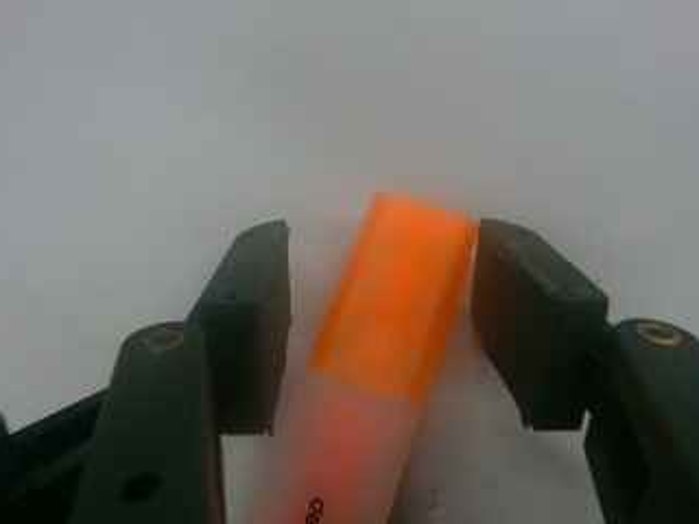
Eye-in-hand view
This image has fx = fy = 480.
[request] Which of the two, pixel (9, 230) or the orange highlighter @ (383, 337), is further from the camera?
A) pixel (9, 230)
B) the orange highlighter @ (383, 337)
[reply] A)
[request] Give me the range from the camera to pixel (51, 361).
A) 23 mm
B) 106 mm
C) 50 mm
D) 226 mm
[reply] B)
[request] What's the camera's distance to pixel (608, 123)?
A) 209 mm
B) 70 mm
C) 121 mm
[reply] C)
